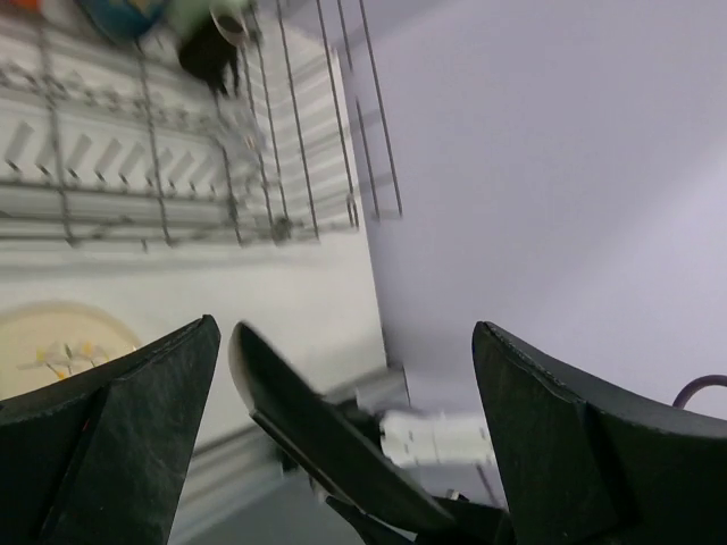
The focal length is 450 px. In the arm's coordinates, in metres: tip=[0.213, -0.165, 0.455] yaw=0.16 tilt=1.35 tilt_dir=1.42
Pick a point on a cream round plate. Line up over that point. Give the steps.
Cream round plate: pixel (51, 341)
Where the gripper would land: left of the picture
Error right in the picture ≈ 0.062 m
Error up in the picture ≈ 0.043 m
Picture right, in the arm's axes = (cos(yaw), sin(yaw)) = (cos(0.16), sin(0.16)) = (0.987, 0.159)
Picture up, in the arm's axes = (-sin(yaw), cos(yaw)) = (-0.159, 0.987)
Move = error right · picture right + error up · picture up = 0.062 · (0.987, 0.159) + 0.043 · (-0.159, 0.987) = (0.054, 0.052) m
Target = tip + move = (0.213, -0.165) + (0.054, 0.052) = (0.267, -0.113) m
Distance to move = √(0.054² + 0.052²) = 0.075 m
Lined up before moving (within 0.02 m)? 0.075 ≥ 0.02, so no
